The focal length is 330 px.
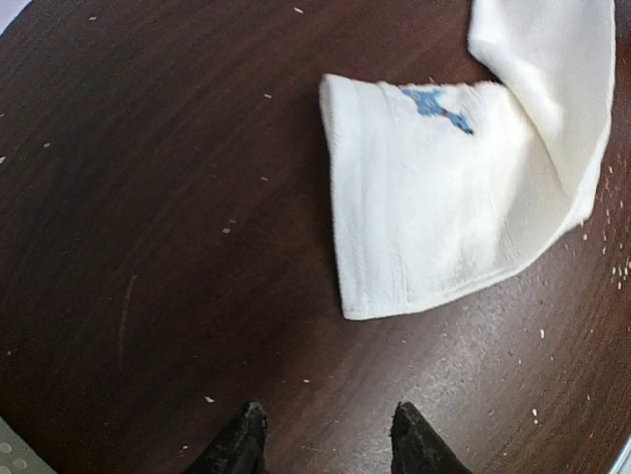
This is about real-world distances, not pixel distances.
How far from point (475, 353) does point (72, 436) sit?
248mm

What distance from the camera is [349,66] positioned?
0.614 feet

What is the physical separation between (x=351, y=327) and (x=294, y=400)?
0.05m

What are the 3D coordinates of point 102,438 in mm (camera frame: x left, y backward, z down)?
(131, -144, 114)

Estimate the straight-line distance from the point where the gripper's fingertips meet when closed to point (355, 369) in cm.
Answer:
6.9

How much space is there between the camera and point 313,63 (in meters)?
0.19

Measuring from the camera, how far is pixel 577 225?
0.18 m

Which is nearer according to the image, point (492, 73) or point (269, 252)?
point (269, 252)

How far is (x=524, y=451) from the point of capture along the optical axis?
0.514 feet

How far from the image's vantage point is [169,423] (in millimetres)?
149

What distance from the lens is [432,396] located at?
0.525 ft

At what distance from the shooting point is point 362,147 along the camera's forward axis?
0.498ft

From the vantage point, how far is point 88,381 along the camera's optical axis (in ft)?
0.49

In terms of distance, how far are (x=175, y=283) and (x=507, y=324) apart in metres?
0.19

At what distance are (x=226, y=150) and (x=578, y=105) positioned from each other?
0.768 feet

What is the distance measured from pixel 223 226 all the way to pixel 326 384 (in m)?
0.10

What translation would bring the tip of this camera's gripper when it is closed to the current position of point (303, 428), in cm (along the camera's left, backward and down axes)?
(1.2, -6.1, 4.0)

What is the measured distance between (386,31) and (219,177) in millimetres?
152

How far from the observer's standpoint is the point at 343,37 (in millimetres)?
191

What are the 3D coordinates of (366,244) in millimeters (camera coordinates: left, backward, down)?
(-20, -154, -1)

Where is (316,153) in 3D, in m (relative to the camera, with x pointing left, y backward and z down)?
(0.004, -0.176, -0.051)

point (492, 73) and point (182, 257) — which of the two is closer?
point (182, 257)

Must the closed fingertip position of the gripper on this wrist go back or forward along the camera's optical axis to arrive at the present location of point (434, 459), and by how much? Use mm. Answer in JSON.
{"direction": "back", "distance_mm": 33}

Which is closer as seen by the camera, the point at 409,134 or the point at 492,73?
the point at 409,134

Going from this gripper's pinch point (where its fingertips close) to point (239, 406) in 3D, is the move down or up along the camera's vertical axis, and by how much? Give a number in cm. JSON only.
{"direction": "down", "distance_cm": 2.9}
